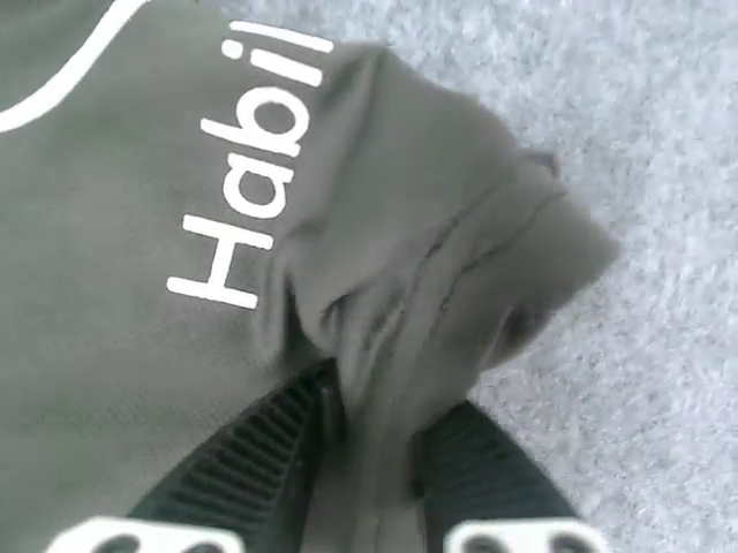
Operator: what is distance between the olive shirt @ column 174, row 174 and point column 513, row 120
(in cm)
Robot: 9.9 cm
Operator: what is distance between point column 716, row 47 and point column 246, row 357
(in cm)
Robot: 18.4 cm
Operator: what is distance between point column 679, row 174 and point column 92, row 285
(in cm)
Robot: 19.1 cm
